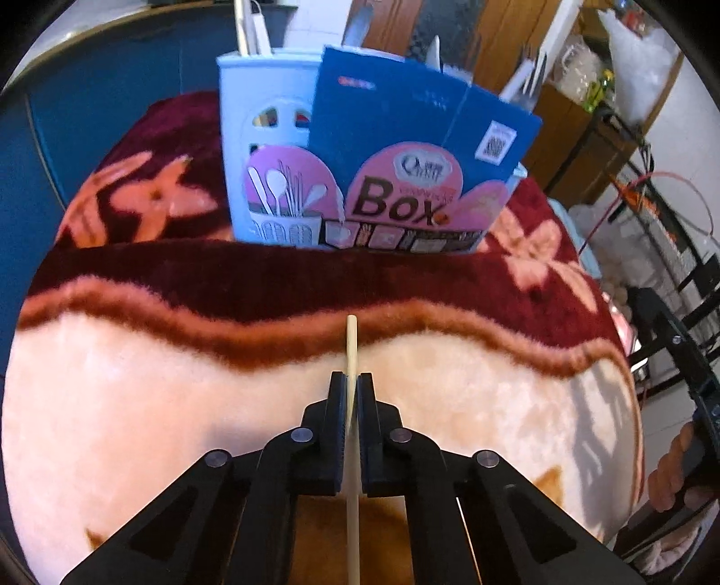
Which is farther out, the point at (336, 500) or the point at (462, 243)? Use a full sentence. -> Of the point at (336, 500) and the point at (462, 243), the one sitting further away is the point at (462, 243).
depth from camera for the point at (274, 347)
Measure in centimetres. Round it. Use a full sentence. -> Relative to the camera, the point at (274, 347) sits at a depth of 13 centimeters.
I'd like the distance from the camera to the point at (227, 353). Measure in centimetres. Round it. Use a full sentence. -> The estimated depth of the point at (227, 353) from the camera is 12 centimeters.
Is the point at (156, 227) in front of the point at (375, 109), as seen from the camera? -> no
The point at (213, 301) is how far from the camera in centimetres? Round it. Use a full sentence. -> The picture puts the point at (213, 301) at a depth of 14 centimeters.
In three-dimensional space, how far apart are the point at (462, 243) and the point at (213, 301) in centimetres? Round it. Use a full sentence. -> Measured point to point, the point at (462, 243) and the point at (213, 301) are 17 centimeters apart.
Report the point-to-point distance between the point at (375, 109) and the point at (227, 353). Measure in centimetres. Round it. Use a full sentence. -> A string stretched from the point at (375, 109) to the point at (227, 353) would measure 13 centimeters.
